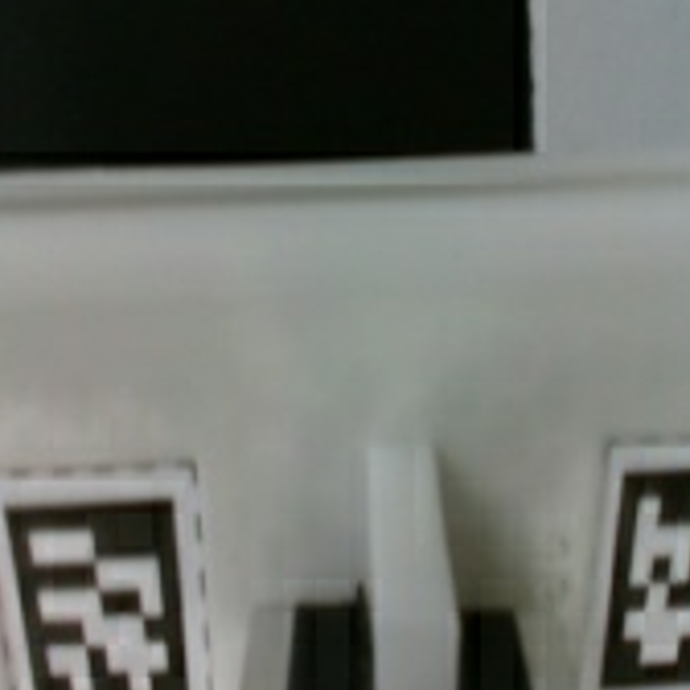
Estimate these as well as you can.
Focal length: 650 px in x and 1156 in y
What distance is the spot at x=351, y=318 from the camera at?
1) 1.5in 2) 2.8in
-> 2
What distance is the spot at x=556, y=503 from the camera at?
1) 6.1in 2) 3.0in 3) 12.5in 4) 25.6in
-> 2
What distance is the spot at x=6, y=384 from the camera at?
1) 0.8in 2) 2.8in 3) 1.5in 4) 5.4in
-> 2
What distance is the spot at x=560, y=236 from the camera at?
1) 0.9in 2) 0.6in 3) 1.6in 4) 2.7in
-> 4
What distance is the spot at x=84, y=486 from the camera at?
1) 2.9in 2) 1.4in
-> 1
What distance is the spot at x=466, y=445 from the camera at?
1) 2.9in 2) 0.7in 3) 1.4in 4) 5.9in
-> 1
